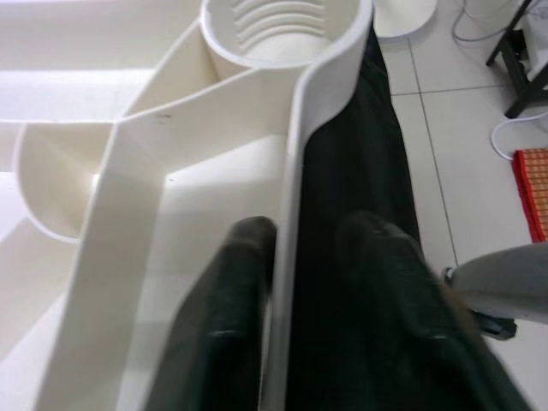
Operator: Which is nearer to the camera, would you say: the spot at pixel (486, 164) or the spot at pixel (276, 41)?
[A] the spot at pixel (486, 164)
[B] the spot at pixel (276, 41)
Robot: B
Operator: Which is nearer to the camera, would you say: the spot at pixel (502, 68) or the spot at pixel (250, 144)?
[A] the spot at pixel (250, 144)
[B] the spot at pixel (502, 68)
Robot: A
Operator: depth of the spot at pixel (384, 130)
[A] 0.080 m
[B] 0.143 m
Robot: B
Operator: What is the distance between the camera and the spot at pixel (189, 207)?
[A] 0.064 m
[B] 0.609 m
[C] 0.288 m
[D] 0.136 m
Robot: D
Operator: Quick one: depth of the spot at pixel (184, 231)?
[A] 0.084 m
[B] 0.132 m
Robot: B
